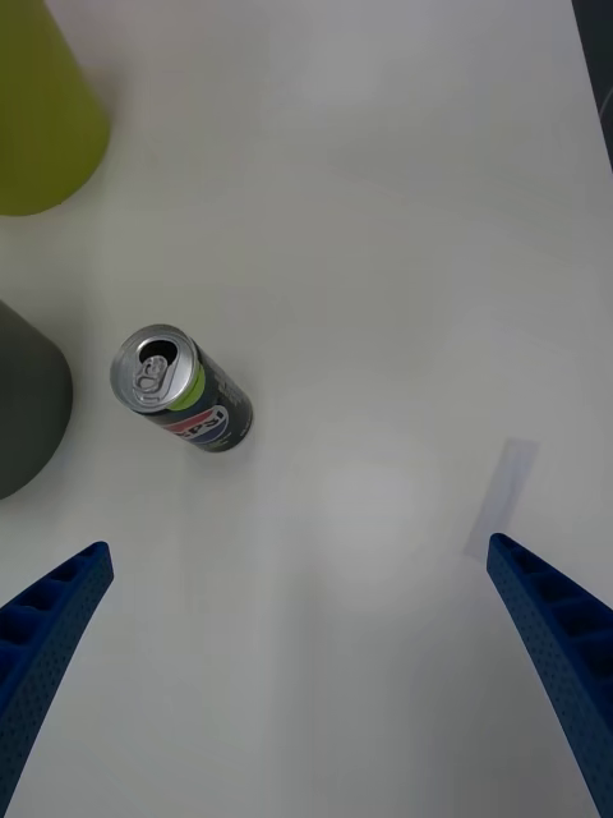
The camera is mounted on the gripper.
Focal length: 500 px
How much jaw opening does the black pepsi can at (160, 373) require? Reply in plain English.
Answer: To grasp the black pepsi can at (160, 373), the gripper must open about 4.8 cm.
